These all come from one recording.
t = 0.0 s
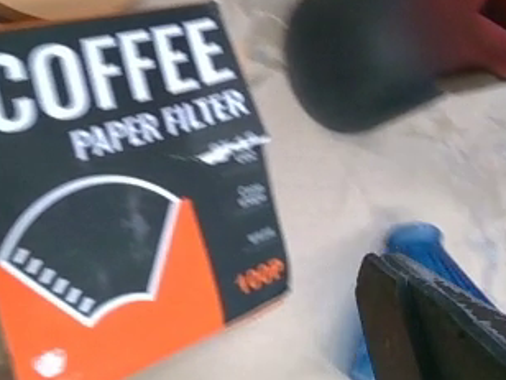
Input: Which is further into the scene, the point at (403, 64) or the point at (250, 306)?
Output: The point at (403, 64)
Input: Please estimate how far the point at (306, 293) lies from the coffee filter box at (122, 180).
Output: 16.2 cm
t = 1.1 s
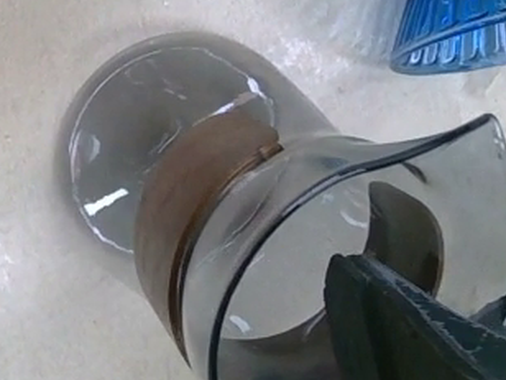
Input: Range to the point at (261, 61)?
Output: 25.4 cm
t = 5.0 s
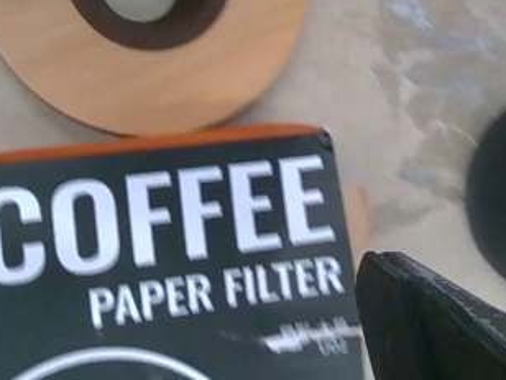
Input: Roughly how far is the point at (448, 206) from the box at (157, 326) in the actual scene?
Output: 14.9 cm
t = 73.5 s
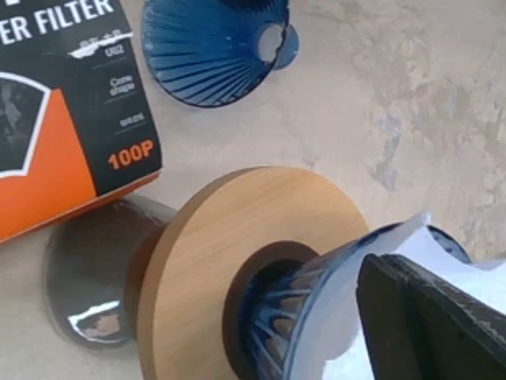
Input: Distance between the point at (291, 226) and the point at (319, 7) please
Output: 25.3 cm
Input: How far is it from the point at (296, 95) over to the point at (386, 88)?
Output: 9.2 cm
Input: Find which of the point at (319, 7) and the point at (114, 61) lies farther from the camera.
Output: The point at (319, 7)
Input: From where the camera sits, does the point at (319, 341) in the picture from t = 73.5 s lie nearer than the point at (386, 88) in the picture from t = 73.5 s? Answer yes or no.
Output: Yes
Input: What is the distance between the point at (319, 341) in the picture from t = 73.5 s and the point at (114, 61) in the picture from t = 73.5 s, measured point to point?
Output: 18.8 cm
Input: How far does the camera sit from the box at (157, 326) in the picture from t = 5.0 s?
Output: 21.2 cm
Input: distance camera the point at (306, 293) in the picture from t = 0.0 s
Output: 39.0 cm
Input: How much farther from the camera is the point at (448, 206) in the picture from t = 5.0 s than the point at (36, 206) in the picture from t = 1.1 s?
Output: 6.9 cm
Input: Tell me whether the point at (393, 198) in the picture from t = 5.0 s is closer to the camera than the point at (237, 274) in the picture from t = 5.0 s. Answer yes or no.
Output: No
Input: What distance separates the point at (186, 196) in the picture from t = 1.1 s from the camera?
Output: 15.8 cm
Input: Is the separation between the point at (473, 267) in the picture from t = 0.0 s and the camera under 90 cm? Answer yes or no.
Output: Yes
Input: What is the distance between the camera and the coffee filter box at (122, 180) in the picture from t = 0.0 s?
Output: 26.1 cm
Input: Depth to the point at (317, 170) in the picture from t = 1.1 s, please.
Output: 14.4 cm
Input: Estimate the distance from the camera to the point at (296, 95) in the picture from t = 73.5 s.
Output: 48.0 cm
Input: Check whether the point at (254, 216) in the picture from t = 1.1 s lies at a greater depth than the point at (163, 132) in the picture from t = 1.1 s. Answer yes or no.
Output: No
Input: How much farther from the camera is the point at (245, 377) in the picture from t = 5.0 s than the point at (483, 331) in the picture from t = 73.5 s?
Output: 11.5 cm
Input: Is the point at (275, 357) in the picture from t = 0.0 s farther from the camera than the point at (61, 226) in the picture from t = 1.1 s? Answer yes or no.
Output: Yes
